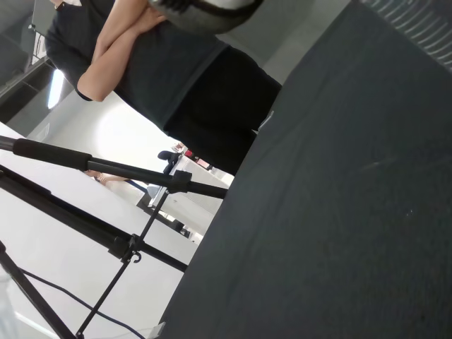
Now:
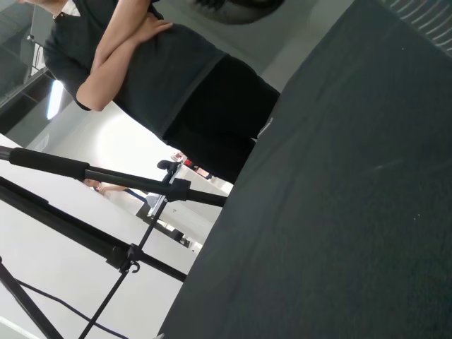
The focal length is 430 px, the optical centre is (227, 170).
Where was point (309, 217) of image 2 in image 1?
[307, 211]
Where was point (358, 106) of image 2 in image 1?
[357, 103]
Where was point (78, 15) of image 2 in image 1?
[80, 4]
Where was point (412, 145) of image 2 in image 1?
[407, 143]
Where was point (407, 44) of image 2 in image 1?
[406, 42]
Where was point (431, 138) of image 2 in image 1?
[426, 137]
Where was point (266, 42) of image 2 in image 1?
[268, 33]
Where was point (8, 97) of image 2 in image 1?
[9, 86]
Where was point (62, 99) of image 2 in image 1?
[63, 88]
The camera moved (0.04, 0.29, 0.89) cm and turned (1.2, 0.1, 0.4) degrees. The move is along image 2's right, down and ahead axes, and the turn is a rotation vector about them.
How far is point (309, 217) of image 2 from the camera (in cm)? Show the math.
In image 1: (307, 211)
Lens distortion: small
Corrected for the turn = (307, 211) rotated by (-1.2, -0.1, -0.4) degrees = (307, 220)
Parallax in y = 220 - 217 = 3 px, too small to triangulate
Depth by eye ~ 31.9 cm
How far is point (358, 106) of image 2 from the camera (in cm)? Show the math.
In image 1: (357, 103)
Lens distortion: small
Corrected for the turn = (357, 103) rotated by (-1.2, -0.1, -0.4) degrees = (355, 111)
Parallax in y = 111 - 106 = 5 px, too small to triangulate
Depth by eye ~ 37.1 cm
